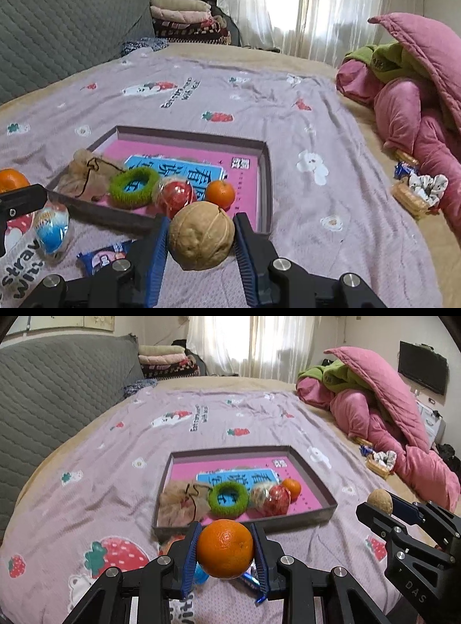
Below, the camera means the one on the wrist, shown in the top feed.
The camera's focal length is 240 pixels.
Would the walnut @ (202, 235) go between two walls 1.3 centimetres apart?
No
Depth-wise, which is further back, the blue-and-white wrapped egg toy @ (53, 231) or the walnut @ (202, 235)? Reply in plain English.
The blue-and-white wrapped egg toy lies farther out.
